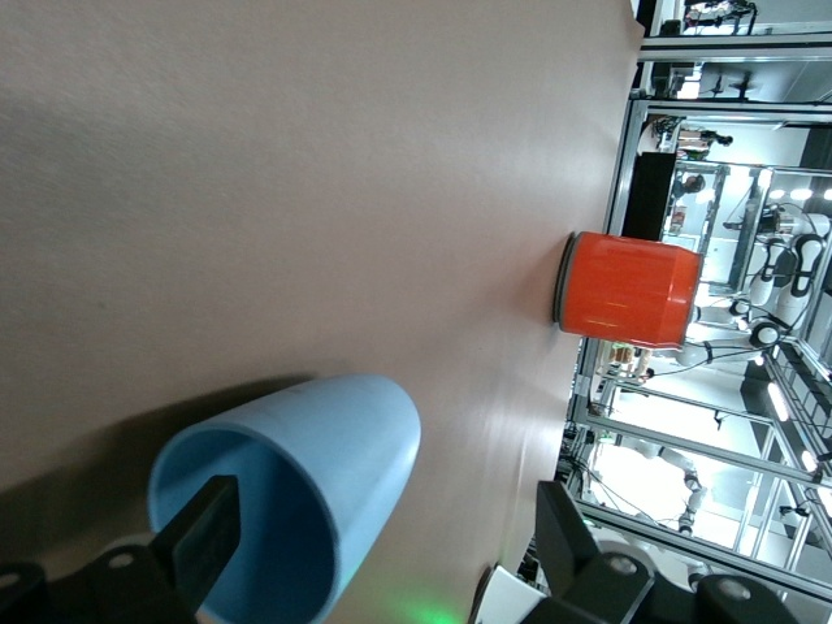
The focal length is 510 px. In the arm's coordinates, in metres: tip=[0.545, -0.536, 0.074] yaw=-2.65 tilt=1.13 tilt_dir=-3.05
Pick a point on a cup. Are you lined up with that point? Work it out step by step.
Cup: pixel (352, 442)
Going straight down, the gripper lands at: (357, 496)
Offset right in the image ≈ 0.014 m
Offset up in the image ≈ 0.009 m
Image right, in the arm's axes = (cos(yaw), sin(yaw)) = (cos(-2.65), sin(-2.65)) = (-0.882, -0.472)
Image up, in the arm's axes = (-sin(yaw), cos(yaw)) = (0.472, -0.882)
Move = offset right · image right + offset up · image up = 0.014 · (-0.882, -0.472) + 0.009 · (0.472, -0.882) = (-0.008, -0.015) m
Goal = tip + move = (0.545, -0.536) + (-0.008, -0.015) = (0.537, -0.551) m
Length of the move = √((-0.008)² + (-0.015)²) = 0.017 m
Lined up (within 0.02 m)? 0.017 < 0.02, so yes
